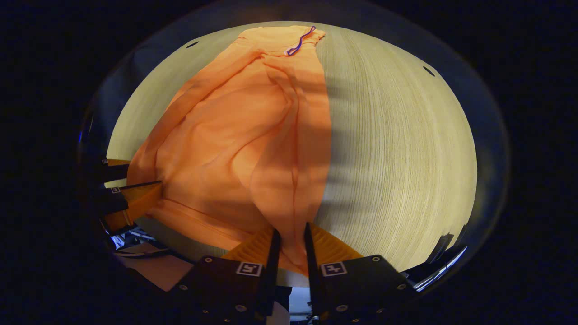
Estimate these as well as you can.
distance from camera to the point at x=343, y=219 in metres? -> 0.128 metres
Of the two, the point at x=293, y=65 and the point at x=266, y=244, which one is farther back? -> the point at x=293, y=65
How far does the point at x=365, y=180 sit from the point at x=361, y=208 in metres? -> 0.033 metres
